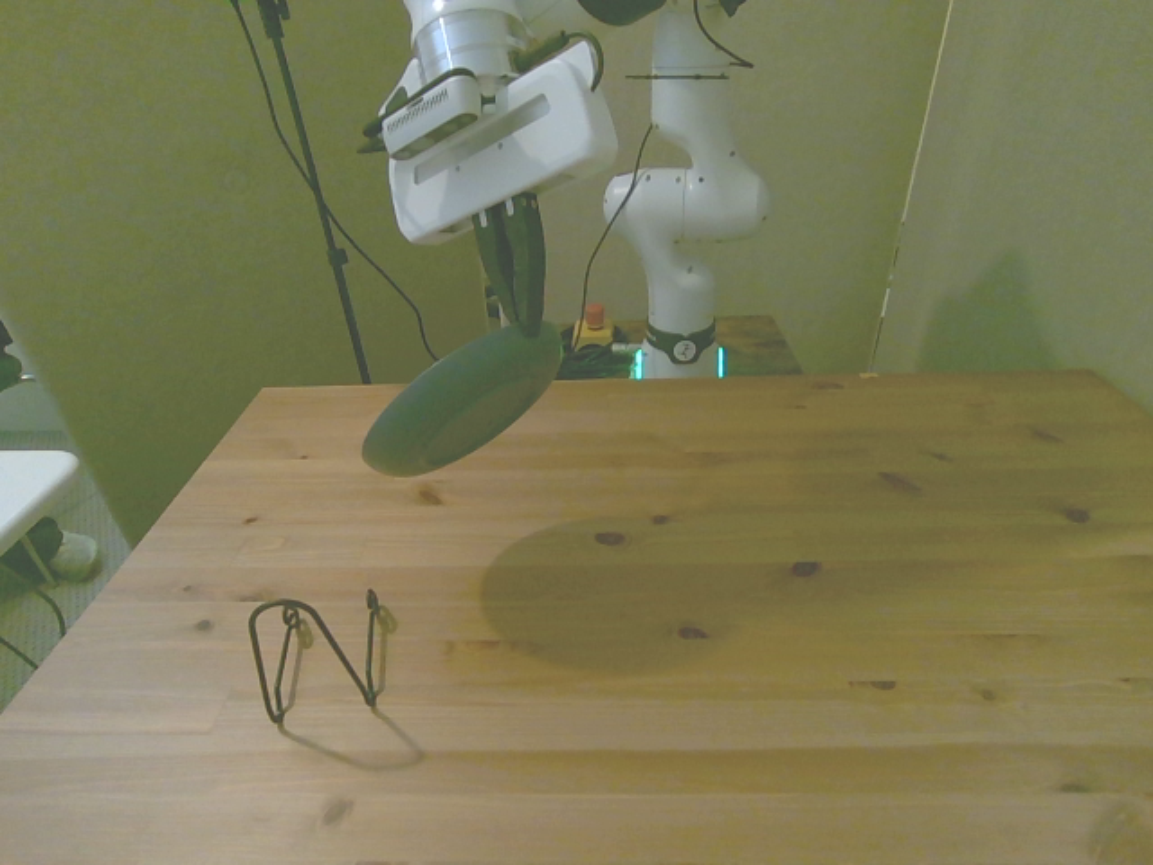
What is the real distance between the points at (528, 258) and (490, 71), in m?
0.130
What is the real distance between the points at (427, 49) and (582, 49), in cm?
11.4
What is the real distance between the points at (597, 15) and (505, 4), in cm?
7.8
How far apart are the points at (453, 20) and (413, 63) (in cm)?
4.5
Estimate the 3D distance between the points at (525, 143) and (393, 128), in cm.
12.6
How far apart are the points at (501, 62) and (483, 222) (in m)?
0.110
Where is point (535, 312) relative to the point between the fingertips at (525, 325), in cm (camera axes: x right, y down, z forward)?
0.9, -0.9, -0.5
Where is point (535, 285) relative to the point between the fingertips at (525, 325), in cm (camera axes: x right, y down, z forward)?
0.9, -2.9, -0.7
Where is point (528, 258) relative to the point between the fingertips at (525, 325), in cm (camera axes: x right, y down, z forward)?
0.4, -4.8, -1.5
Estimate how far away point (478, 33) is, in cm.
48.7
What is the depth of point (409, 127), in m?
0.539
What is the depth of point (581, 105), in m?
0.461
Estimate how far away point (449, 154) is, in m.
0.536
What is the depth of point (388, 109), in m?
0.543
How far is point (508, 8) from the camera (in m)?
0.503
